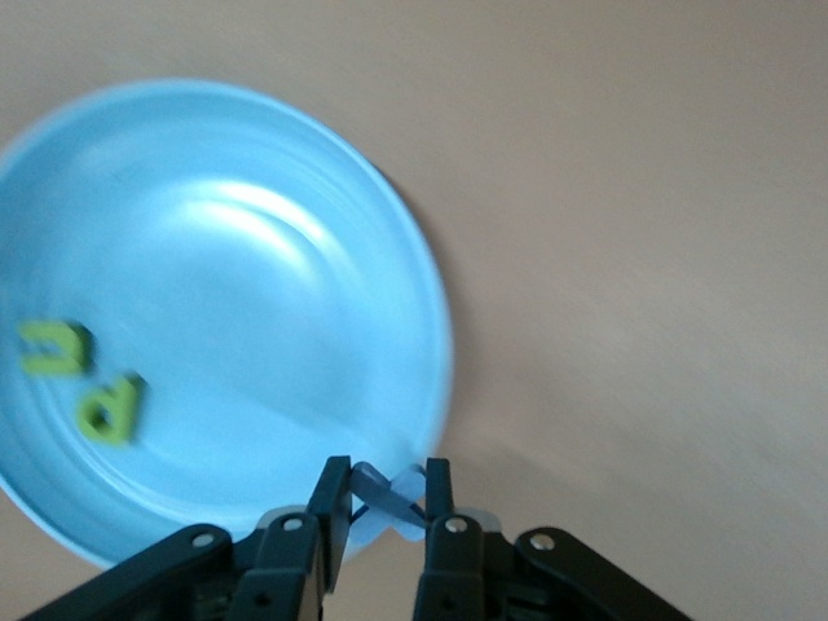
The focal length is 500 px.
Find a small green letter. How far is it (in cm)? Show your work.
Position in the image: (108, 410)
Endpoints: (100, 440), (113, 383)
Apparent size = sqrt((113 - 100)^2 + (440 - 383)^2) = 58 px
Actual size: about 2.5 cm
Depth = focal length * actual size / apparent size = 500 * 2.5 / 58 = 21.6 cm
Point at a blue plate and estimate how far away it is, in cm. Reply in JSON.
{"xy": [239, 265], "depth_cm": 20.6}
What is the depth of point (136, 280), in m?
0.209
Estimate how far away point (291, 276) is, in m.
0.205
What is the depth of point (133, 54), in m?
0.204
